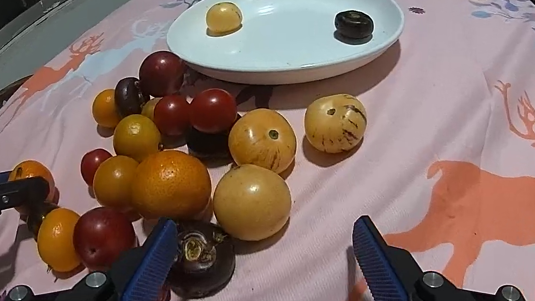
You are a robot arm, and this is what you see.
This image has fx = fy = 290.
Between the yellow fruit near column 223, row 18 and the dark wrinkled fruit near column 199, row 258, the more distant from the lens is the yellow fruit.
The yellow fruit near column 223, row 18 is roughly 4.3 cm across.
